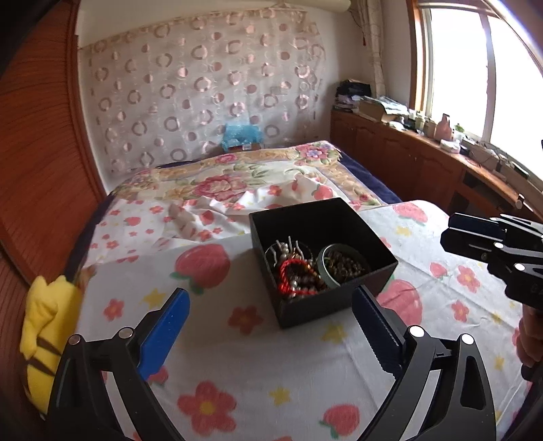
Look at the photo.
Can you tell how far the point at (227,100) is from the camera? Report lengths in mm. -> The camera is 1614 millimeters from the point at (227,100).
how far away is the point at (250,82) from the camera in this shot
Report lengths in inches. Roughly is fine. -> About 61 inches.
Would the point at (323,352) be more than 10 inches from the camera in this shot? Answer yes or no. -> No.
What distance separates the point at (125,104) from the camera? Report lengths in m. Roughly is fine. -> 1.27 meters or so.
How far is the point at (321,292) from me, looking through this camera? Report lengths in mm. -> I'd estimate 161 millimeters.
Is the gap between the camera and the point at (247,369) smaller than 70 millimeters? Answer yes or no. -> No.
